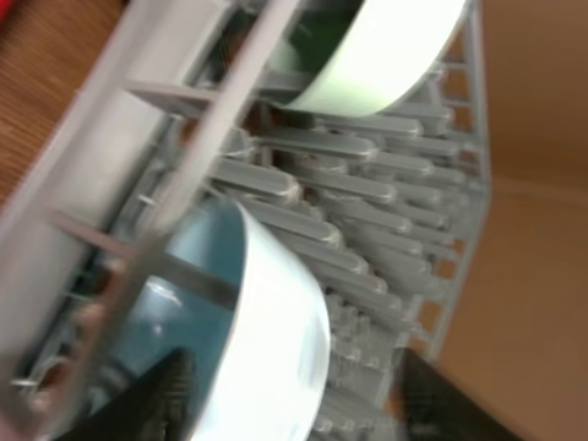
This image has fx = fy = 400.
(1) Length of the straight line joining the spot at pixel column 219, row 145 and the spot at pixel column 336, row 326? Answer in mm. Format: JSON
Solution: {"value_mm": 353}
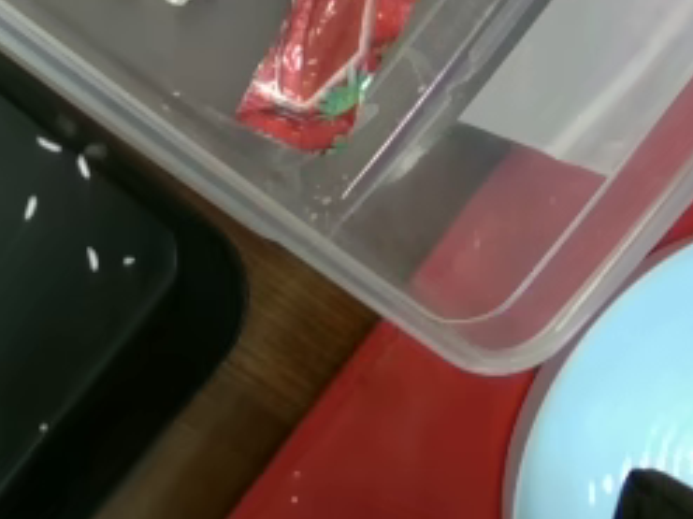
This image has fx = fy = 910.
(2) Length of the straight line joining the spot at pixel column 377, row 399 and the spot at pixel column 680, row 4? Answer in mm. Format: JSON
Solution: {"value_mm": 151}
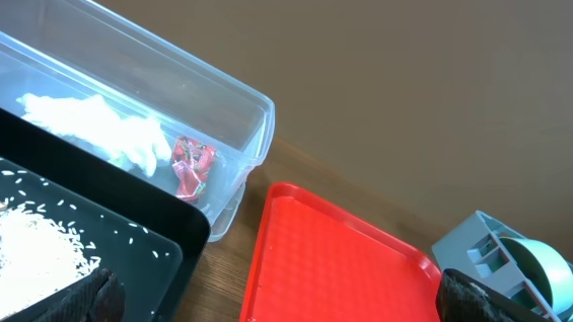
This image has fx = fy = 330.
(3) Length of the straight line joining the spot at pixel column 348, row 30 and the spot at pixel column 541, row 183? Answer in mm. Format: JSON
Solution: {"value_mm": 483}
